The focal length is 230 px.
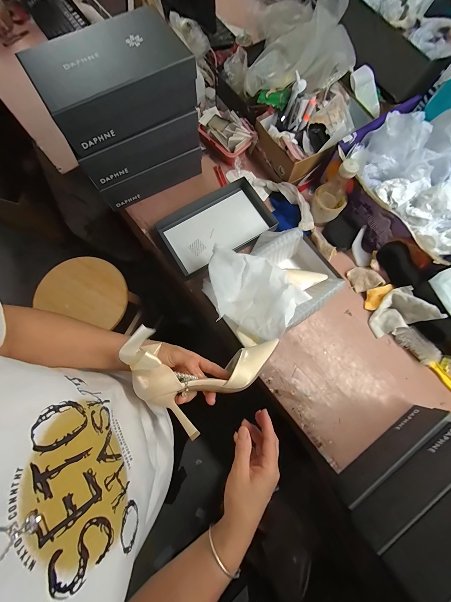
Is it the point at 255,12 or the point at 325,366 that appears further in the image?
the point at 255,12

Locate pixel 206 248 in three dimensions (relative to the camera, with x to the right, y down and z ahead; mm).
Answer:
(-54, -149, 668)

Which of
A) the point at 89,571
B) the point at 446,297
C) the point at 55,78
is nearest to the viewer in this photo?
the point at 89,571

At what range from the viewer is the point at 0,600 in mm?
144

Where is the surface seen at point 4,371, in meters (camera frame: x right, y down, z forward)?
(-0.202, 0.064, 0.214)

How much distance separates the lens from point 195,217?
0.69 meters

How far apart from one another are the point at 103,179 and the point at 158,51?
11.34 inches

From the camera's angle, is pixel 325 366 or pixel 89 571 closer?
pixel 89 571

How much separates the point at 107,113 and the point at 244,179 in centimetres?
37.2

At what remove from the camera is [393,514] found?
397mm

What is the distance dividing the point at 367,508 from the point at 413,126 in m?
0.80

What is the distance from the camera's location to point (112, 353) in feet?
1.26

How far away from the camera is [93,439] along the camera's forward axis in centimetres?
23.8

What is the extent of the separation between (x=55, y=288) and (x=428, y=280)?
3.475ft

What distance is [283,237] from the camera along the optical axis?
1.927 ft

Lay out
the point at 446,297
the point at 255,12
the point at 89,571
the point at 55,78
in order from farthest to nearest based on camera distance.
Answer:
the point at 255,12, the point at 446,297, the point at 55,78, the point at 89,571

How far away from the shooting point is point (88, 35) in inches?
17.77

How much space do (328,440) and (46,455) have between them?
22.76 inches

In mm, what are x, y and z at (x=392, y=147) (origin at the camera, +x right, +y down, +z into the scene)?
(427, -393, 600)

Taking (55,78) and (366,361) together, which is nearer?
(55,78)

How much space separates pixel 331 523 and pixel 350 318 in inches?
25.91

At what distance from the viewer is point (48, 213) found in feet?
4.27

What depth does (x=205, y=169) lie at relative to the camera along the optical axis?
728 millimetres
